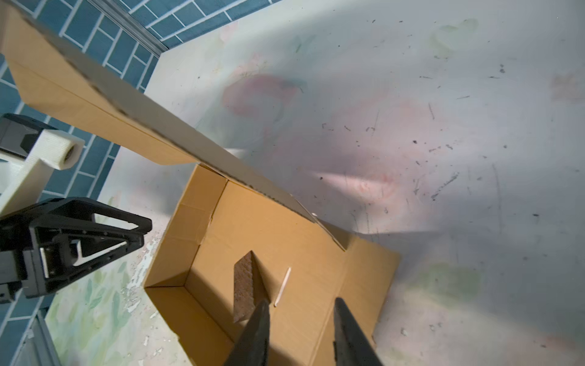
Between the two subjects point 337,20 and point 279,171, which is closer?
point 279,171

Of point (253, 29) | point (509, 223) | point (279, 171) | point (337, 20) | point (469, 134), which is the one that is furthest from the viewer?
point (253, 29)

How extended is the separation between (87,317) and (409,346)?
551mm

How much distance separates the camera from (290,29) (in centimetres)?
33.6

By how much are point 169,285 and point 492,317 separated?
0.330 meters

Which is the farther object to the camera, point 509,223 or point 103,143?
point 103,143

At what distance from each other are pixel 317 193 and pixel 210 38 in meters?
0.473

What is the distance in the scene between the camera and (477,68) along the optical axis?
0.608ft

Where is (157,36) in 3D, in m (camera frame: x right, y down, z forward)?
(-0.420, -0.433, 0.615)

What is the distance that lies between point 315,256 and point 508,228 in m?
0.149

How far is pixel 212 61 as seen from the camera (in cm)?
43.9

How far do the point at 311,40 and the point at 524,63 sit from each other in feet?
0.790

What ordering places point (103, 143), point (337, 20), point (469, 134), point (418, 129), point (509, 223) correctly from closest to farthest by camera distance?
point (509, 223) → point (469, 134) → point (418, 129) → point (337, 20) → point (103, 143)

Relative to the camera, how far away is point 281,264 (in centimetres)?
22.2

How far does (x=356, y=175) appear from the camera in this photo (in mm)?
211

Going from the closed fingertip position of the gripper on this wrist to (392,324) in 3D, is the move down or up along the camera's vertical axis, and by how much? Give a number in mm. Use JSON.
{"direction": "down", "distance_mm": 47}

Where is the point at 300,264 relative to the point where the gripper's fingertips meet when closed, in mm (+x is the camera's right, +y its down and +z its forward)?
(4, 20, 117)

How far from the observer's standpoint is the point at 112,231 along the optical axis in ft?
0.645

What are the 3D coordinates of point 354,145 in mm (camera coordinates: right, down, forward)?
(62, -46, 221)

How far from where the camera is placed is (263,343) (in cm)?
7.7

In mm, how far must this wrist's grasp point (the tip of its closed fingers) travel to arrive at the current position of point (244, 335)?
29

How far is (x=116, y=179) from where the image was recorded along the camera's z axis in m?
0.513

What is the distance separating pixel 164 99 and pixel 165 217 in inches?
12.15

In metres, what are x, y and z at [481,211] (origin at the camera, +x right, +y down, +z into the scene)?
(0.139, 0.014, 0.155)

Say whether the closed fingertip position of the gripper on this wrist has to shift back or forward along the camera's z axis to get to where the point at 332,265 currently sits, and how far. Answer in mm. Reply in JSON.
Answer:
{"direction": "forward", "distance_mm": 101}

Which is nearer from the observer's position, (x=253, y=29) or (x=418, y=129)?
(x=418, y=129)

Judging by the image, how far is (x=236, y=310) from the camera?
0.213m
